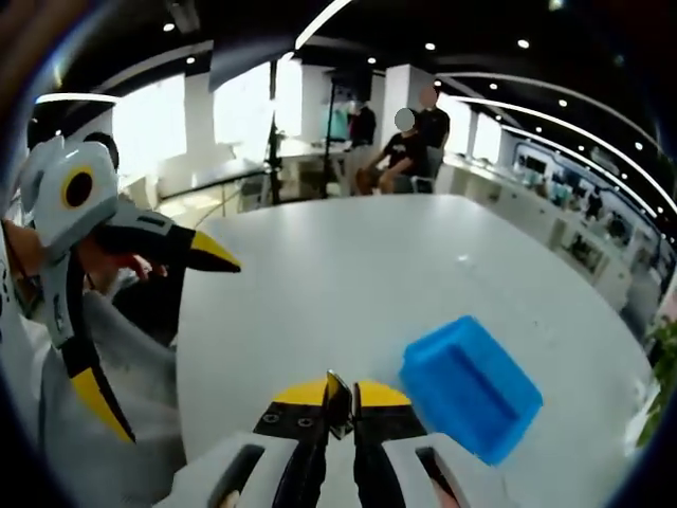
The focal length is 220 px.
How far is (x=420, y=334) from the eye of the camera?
30.8 centimetres

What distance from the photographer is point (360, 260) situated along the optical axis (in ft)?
1.478

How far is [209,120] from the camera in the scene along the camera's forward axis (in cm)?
211.6

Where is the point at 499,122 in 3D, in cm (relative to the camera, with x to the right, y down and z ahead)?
(378.7, -356.8, 344.1)

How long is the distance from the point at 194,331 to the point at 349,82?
1.811 m

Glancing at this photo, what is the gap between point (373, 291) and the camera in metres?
0.379

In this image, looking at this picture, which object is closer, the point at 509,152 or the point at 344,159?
the point at 344,159

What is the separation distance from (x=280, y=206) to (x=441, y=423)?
27.00 inches

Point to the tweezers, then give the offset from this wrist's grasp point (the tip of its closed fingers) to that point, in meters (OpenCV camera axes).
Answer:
(336, 400), offset (-0.006, 0.000, -0.031)

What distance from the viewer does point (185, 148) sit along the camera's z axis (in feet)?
7.229

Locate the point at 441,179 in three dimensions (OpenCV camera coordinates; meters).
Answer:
(1.298, -1.192, 2.526)

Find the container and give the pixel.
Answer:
[471,402]

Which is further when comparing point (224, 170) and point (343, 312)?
point (224, 170)

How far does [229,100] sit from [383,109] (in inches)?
92.42

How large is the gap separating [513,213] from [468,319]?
2.360 metres

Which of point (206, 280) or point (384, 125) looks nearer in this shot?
point (206, 280)

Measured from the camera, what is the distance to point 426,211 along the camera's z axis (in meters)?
0.731

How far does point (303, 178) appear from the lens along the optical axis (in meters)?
2.369

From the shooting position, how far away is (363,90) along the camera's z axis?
1.250 meters
